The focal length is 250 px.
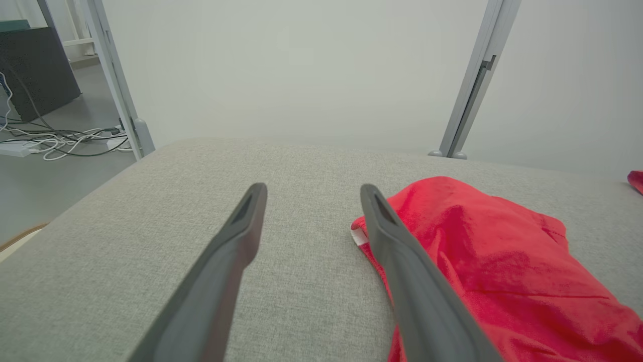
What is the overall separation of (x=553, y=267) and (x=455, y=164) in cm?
25.3

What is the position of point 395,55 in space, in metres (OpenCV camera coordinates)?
(0.182, -0.292, 0.607)

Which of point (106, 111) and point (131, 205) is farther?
point (106, 111)

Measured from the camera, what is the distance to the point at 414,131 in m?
0.703

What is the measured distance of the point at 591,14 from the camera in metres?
0.498

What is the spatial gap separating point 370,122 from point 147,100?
2.374ft

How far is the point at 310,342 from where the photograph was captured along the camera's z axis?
0.174m

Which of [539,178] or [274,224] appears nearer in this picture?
[274,224]

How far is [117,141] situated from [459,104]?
4.872 ft

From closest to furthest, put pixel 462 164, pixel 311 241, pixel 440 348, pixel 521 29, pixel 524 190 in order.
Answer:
pixel 440 348 → pixel 311 241 → pixel 524 190 → pixel 462 164 → pixel 521 29

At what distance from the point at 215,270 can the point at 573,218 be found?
1.343 ft

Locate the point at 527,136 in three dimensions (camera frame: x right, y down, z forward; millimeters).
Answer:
(568, -99, 664)

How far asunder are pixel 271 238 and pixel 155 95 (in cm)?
77.9

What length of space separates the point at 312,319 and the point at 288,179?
0.190m

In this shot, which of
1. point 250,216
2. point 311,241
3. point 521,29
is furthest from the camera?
point 521,29

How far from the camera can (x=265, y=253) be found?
23.6cm

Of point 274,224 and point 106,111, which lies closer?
point 274,224

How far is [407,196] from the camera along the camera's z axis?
262mm

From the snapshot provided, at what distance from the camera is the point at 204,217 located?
0.898ft

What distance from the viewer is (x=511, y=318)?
18.1 cm

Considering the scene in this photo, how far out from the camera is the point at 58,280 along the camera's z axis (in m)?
0.207

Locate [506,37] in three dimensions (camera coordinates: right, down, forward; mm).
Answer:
(428, -312, 552)

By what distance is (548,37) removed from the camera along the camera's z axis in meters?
0.536
